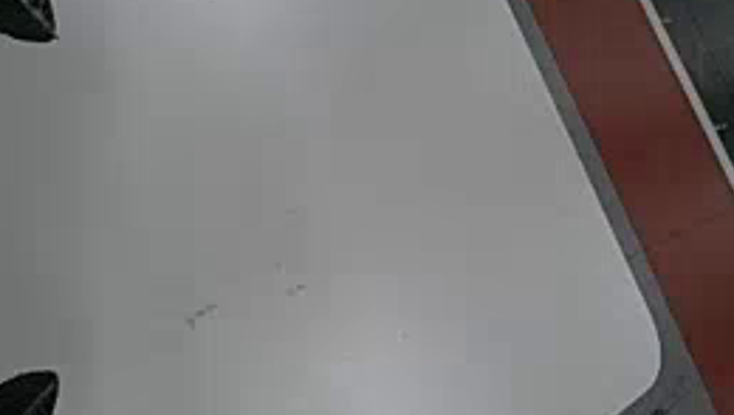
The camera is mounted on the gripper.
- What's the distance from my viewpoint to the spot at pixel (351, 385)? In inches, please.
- approx. 11 in
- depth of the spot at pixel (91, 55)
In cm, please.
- approx. 26 cm
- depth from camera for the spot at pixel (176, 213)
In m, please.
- approx. 0.26 m
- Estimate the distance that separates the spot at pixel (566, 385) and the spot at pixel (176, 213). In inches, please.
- approx. 10 in
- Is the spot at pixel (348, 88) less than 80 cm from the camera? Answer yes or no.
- yes
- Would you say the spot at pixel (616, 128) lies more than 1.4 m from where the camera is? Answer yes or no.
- yes
